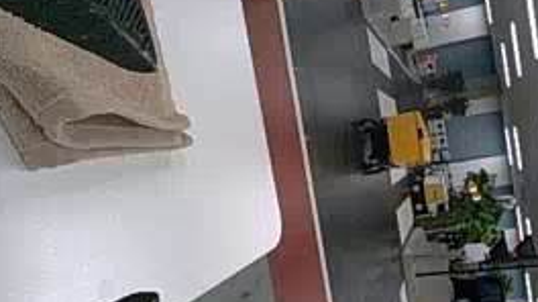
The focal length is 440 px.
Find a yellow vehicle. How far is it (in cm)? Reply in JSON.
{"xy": [396, 139], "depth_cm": 485.7}
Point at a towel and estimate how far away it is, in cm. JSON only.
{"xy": [84, 109], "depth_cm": 25.9}
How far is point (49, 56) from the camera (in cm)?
28.0
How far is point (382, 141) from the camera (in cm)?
501.6
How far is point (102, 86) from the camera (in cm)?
32.5
